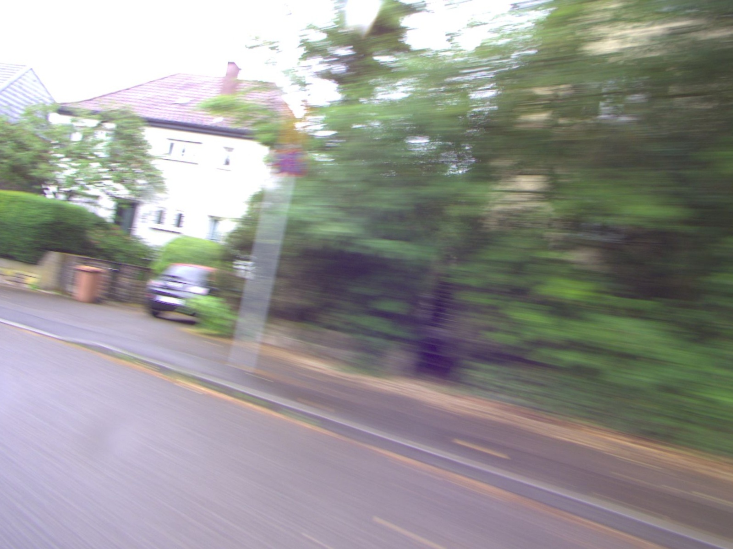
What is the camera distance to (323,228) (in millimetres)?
6448

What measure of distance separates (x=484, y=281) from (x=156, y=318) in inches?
335

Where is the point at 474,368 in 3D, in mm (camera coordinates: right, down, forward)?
(1673, 1400, 6942)

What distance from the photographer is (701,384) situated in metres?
5.86

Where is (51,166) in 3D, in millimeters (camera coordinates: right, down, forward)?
(-10003, -3310, 14694)

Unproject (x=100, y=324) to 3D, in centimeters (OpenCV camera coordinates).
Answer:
(-527, 96, 906)

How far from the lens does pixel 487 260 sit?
22.4ft

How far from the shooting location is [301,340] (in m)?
8.61

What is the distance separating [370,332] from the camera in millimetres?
7640

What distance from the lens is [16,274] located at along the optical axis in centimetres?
1328

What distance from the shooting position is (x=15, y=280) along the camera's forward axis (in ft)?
43.5

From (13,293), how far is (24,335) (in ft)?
18.2

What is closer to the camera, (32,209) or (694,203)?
(694,203)

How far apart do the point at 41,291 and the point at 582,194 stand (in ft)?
45.2

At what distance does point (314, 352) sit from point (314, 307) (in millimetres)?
844

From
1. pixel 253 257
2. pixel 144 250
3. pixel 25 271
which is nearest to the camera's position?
pixel 253 257

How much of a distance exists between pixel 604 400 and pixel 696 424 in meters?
1.03

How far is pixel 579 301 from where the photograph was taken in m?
6.47

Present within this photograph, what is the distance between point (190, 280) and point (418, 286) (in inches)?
222

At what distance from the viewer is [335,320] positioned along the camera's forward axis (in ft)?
26.8

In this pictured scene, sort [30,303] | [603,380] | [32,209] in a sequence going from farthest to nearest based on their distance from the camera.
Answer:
[32,209], [30,303], [603,380]

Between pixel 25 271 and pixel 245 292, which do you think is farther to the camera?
pixel 25 271

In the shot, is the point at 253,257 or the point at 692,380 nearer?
the point at 692,380
